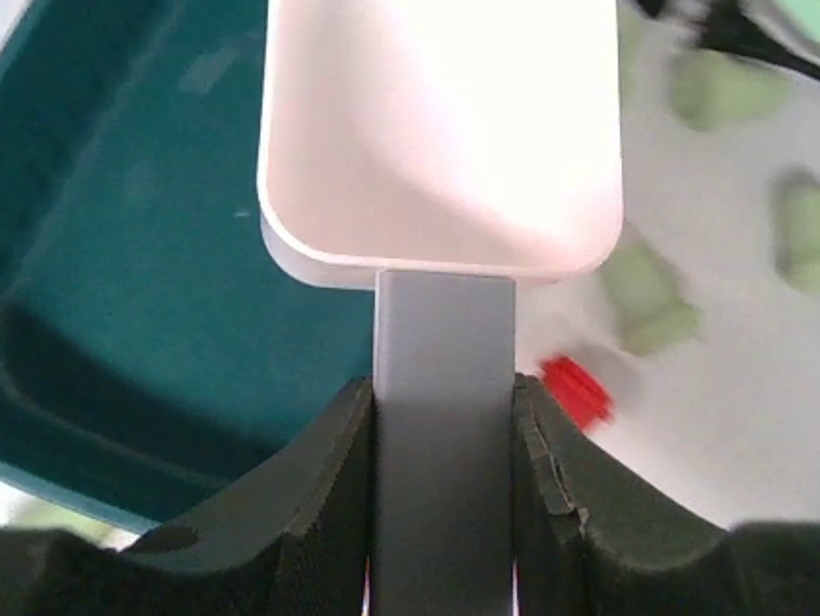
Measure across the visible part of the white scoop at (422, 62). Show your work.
True span ≈ 6.9 cm
Edge pixels: (267, 62), (615, 62)
Apparent span = 615 - 267 = 348 px
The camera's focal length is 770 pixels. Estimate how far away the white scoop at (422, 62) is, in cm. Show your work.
Depth = focal length · true span / apparent span = 770 · 6.9 / 348 = 15.3 cm
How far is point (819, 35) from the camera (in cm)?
32.2
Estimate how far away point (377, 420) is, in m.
0.125
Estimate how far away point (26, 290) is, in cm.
28.9
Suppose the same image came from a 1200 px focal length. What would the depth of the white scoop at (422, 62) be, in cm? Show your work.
Depth = focal length · true span / apparent span = 1200 · 6.9 / 348 = 23.8 cm
